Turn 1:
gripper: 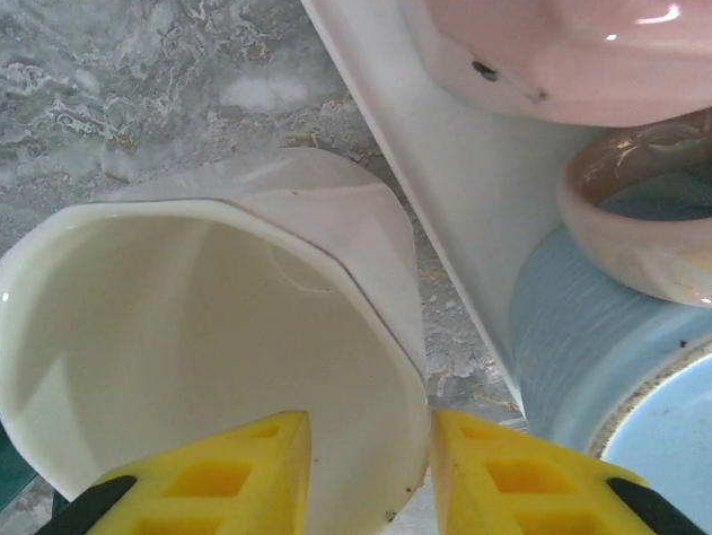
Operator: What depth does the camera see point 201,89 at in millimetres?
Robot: 168
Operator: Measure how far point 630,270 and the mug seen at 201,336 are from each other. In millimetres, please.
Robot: 119
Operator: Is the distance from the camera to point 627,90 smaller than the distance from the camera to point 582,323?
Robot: yep
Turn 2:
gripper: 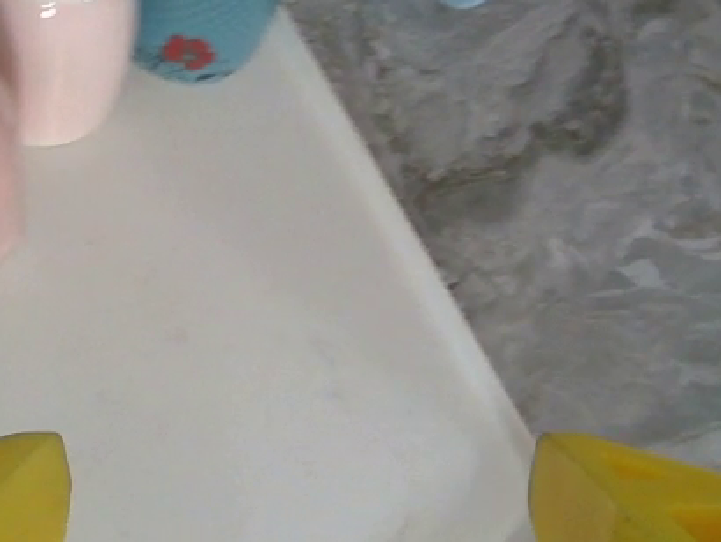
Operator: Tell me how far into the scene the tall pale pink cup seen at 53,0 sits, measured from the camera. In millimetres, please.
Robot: 216
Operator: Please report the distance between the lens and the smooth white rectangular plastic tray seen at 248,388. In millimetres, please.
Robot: 328
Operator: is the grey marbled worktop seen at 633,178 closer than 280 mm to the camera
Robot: nope
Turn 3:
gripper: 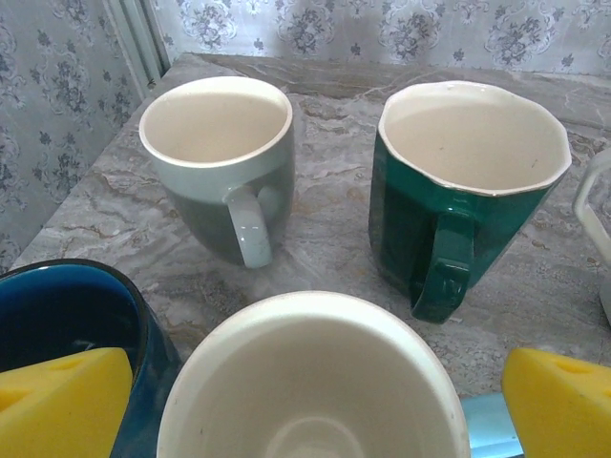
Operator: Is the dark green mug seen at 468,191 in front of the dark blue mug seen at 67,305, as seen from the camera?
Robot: yep
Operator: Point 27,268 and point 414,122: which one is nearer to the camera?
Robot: point 27,268
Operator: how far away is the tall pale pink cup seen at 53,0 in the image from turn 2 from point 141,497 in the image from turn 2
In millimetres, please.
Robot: 205
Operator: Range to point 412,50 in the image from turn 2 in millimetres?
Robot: 416
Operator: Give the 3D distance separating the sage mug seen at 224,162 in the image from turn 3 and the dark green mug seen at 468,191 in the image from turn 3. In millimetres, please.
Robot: 107
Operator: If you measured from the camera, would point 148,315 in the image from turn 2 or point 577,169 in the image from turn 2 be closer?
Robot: point 148,315 in the image from turn 2
